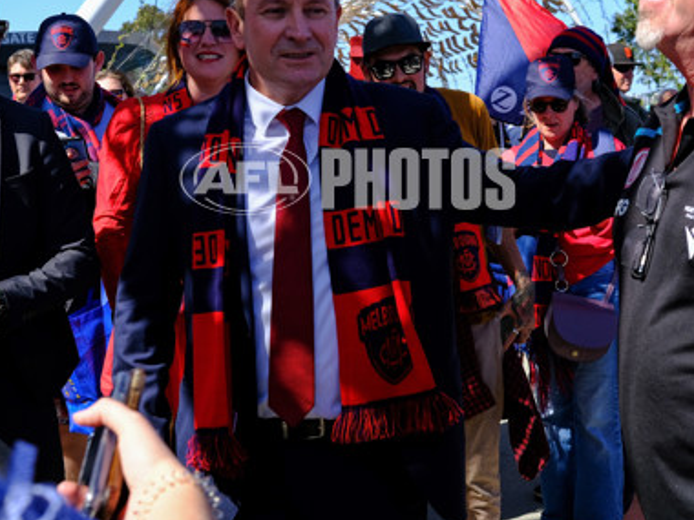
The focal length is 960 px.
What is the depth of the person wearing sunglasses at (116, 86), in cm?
822.7
